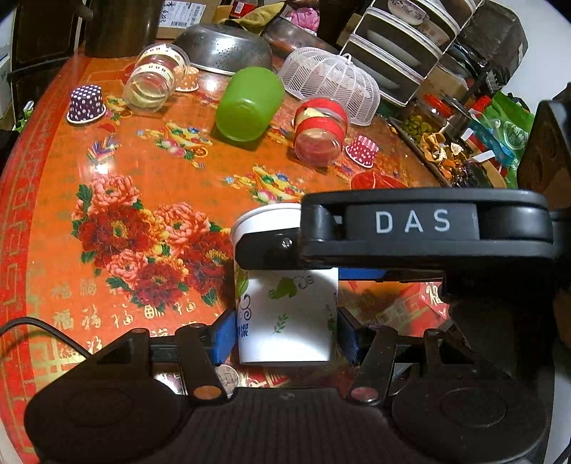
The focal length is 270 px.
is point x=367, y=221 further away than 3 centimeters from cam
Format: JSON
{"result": true}
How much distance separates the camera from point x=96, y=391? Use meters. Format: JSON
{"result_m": 0.049}
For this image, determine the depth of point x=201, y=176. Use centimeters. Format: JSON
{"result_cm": 22.1}
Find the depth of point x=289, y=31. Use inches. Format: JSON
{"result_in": 20.7}
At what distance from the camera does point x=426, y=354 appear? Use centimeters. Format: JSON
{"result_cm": 7.7}
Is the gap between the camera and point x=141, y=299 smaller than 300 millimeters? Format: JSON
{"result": true}
